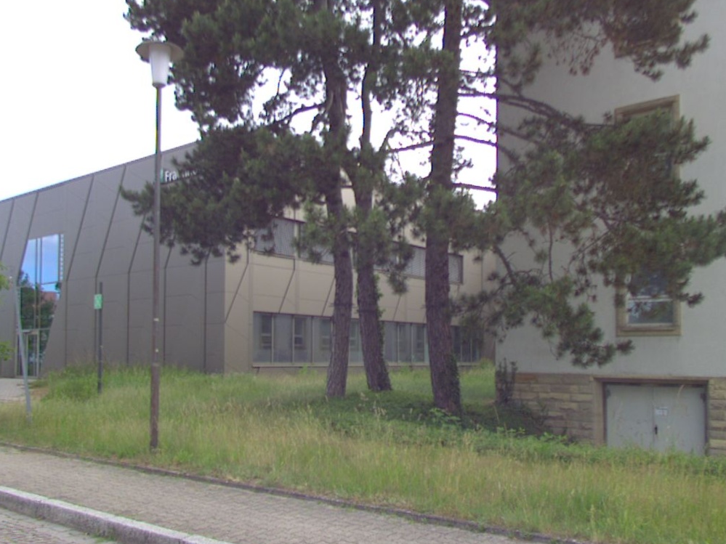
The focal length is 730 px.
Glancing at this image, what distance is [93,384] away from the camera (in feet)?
75.0

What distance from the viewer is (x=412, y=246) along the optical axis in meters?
11.7

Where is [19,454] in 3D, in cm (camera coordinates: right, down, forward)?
(-516, 265, 1051)

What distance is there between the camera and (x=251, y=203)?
1286 cm

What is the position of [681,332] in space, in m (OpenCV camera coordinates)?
(7.59, 1.41, 17.63)

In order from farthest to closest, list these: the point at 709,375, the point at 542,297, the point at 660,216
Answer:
the point at 709,375 > the point at 660,216 > the point at 542,297

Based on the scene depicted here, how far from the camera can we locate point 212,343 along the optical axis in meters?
28.5

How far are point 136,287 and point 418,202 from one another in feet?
74.9

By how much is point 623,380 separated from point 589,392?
2.98 feet

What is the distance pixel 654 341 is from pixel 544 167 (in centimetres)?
760

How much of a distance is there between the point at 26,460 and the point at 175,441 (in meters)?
2.19

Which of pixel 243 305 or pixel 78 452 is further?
pixel 243 305

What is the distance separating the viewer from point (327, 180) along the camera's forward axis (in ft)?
45.4

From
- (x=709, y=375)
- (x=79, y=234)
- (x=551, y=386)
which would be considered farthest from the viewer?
(x=79, y=234)

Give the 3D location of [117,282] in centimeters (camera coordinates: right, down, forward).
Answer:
(-1140, 47, 3326)

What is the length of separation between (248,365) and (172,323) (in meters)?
3.98

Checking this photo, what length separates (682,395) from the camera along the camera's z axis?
17832 millimetres

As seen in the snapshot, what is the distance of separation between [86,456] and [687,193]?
12765 millimetres

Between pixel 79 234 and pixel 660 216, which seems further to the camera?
pixel 79 234

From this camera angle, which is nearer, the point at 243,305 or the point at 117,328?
the point at 243,305

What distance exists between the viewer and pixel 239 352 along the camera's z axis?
2863 centimetres

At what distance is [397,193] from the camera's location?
37.4 feet

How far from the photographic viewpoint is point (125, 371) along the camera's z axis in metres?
26.8
